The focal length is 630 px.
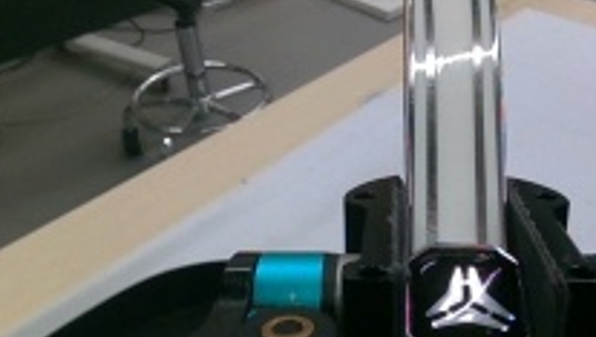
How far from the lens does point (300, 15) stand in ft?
7.173

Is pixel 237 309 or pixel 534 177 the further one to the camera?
pixel 534 177

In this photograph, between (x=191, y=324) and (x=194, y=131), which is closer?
(x=191, y=324)

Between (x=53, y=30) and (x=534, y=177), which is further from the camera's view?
(x=534, y=177)

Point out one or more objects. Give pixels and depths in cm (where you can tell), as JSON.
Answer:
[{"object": "strap", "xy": [450, 102]}, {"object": "black emblem clasp", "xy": [467, 303], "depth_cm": 8.0}]

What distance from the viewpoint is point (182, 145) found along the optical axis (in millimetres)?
1583

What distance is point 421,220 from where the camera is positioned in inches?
3.33

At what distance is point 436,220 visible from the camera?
83 millimetres

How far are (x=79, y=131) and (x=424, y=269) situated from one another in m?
1.738

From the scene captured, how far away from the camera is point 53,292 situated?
386 millimetres

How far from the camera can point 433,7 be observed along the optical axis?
103 millimetres

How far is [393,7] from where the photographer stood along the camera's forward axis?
2.131 metres

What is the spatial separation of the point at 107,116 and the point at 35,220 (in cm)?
41.1

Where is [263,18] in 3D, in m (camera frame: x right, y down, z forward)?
(-0.106, -0.504, 2.182)

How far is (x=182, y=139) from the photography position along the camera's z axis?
1.594 metres

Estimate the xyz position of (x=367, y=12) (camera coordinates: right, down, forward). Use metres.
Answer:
(0.246, -0.536, 2.182)

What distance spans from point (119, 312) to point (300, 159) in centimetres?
17.6

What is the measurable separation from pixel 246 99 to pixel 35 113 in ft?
1.868
